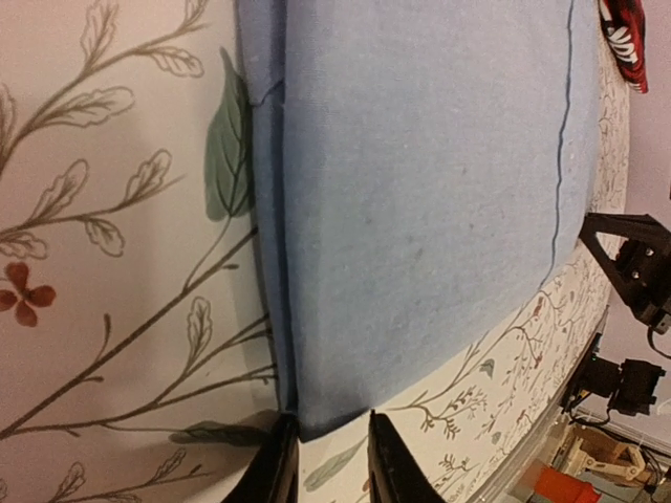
- how far apart the point at (367, 89) and the blue shirt at (419, 189)
I need it in cm. Leave out the unit.
= 3.4
- Camera distance of the blue shirt at (419, 189) in cm? Leave out the unit.
= 10.2
- Please determine how far apart the point at (588, 157) and the point at (359, 177) are. I need it in cm. Leave out the unit.
= 25.2
- Between the point at (253, 214) and the point at (33, 287), how far is it in cm? Leave out the unit.
= 4.8
- how about the point at (359, 177), is it farther than 5.3cm from the camera
= yes
- Which has the larger depth value, the point at (33, 287) or the point at (367, 89)?
= point at (367, 89)
